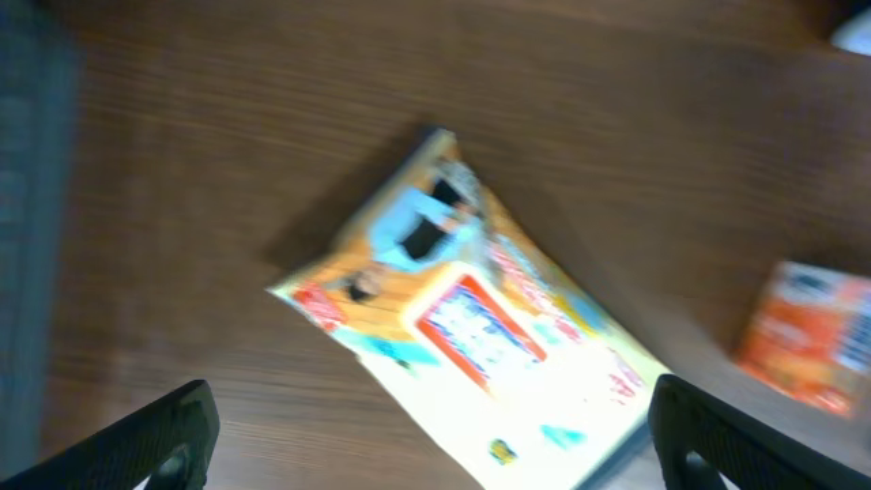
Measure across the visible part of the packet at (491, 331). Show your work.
True span: about 12.3 cm
Opposite edges: (409, 413), (557, 268)
Apparent span = sqrt((557 - 409)^2 + (413 - 268)^2) = 207 px
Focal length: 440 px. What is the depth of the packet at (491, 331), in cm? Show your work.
Depth = focal length * true span / apparent span = 440 * 12.3 / 207 = 26.1 cm
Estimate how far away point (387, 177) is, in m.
0.273
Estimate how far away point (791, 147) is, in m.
0.273
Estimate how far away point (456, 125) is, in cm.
27.1
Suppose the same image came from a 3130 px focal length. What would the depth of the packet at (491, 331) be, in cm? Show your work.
Depth = focal length * true span / apparent span = 3130 * 12.3 / 207 = 186.0 cm
